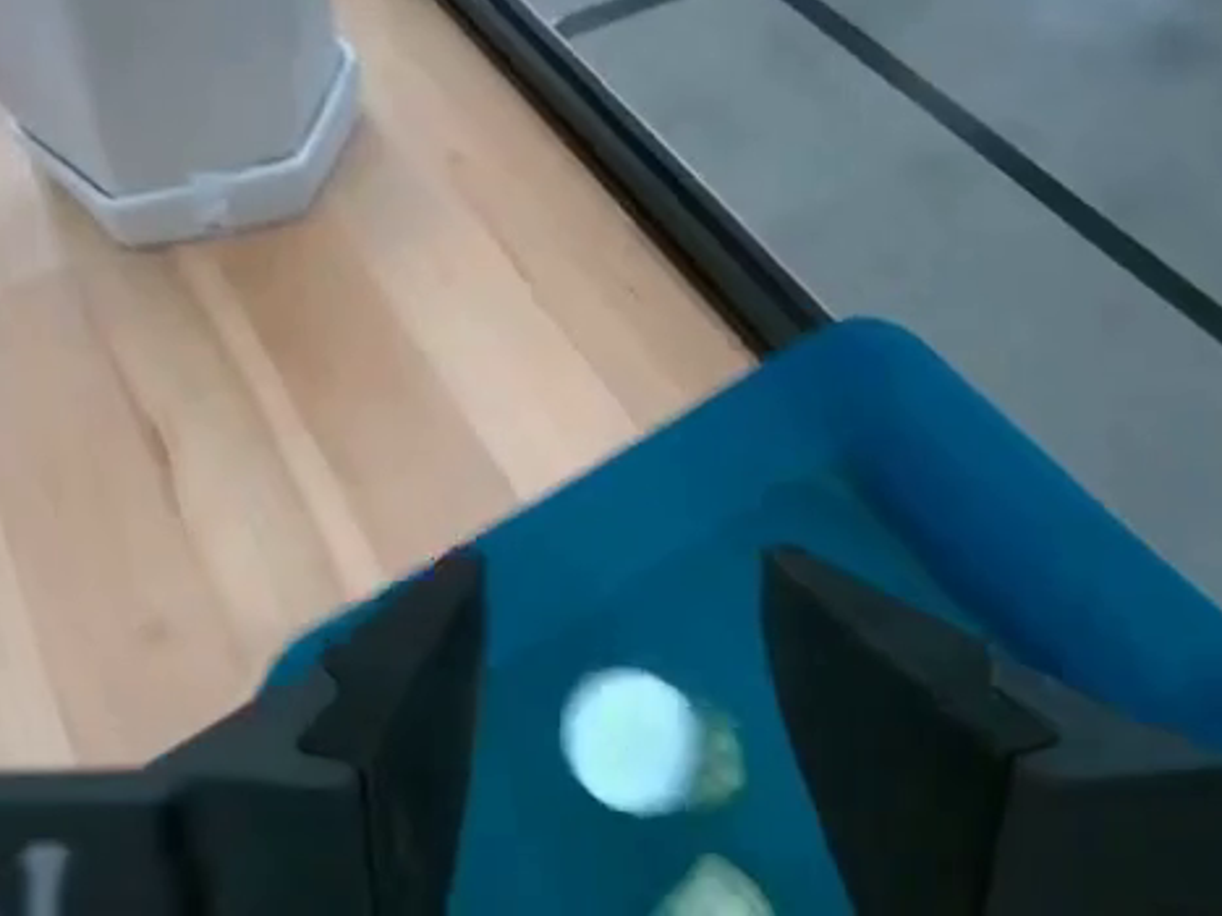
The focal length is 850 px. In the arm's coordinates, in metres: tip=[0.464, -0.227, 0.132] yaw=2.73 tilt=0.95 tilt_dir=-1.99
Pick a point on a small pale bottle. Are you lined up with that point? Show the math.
Small pale bottle: pixel (639, 741)
Where the gripper would land, going straight down: (598, 801)
Offset right in the picture ≈ 0.012 m
Offset up in the picture ≈ 0.016 m
Picture right, in the arm's axes = (cos(yaw), sin(yaw)) = (cos(2.73), sin(2.73)) = (-0.916, 0.400)
Picture up, in the arm's axes = (-sin(yaw), cos(yaw)) = (-0.400, -0.916)
Move = offset right × picture right + offset up × picture up = 0.012 × (-0.916, 0.400) + 0.016 × (-0.400, -0.916) = (-0.017, -0.010) m
Target = tip + move = (0.464, -0.227) + (-0.017, -0.010) = (0.447, -0.237) m
Distance to move = √((-0.017)² + (-0.010)²) = 0.01972 m
Lined up (within 0.02 m)? 0.01972 < 0.02, so yes
